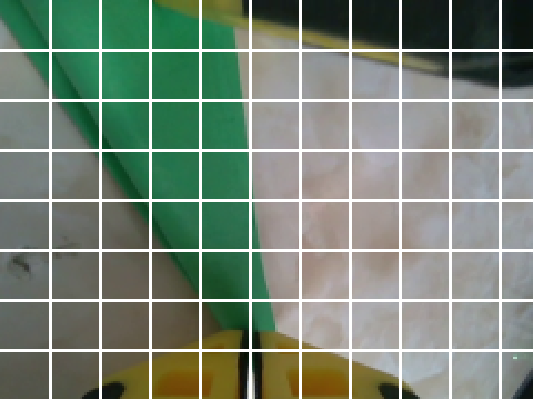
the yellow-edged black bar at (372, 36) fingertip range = 0.08 meters
